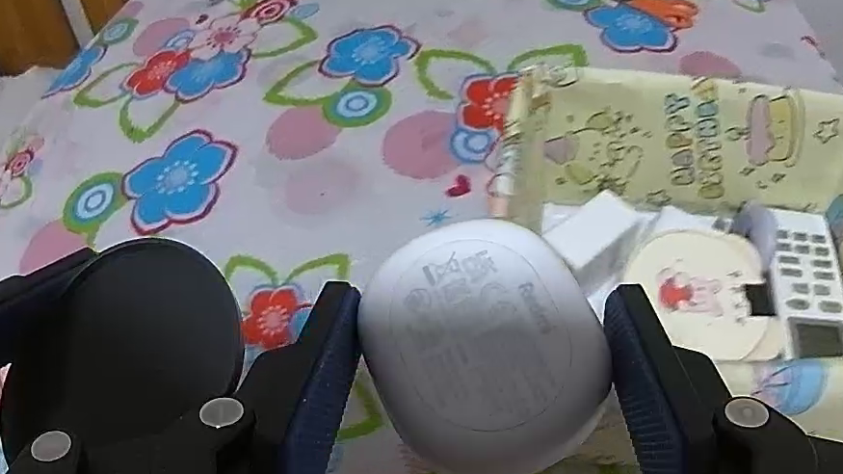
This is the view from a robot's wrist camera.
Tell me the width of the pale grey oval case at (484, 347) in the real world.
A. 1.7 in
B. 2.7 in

A

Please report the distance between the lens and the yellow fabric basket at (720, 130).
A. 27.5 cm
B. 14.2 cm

A

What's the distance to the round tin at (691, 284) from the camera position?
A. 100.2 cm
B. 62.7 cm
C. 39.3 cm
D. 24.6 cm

D

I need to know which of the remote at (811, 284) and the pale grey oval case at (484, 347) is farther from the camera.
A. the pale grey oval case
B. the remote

B

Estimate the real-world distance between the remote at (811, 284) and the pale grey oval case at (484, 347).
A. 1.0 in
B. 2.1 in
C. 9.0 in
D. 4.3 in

C

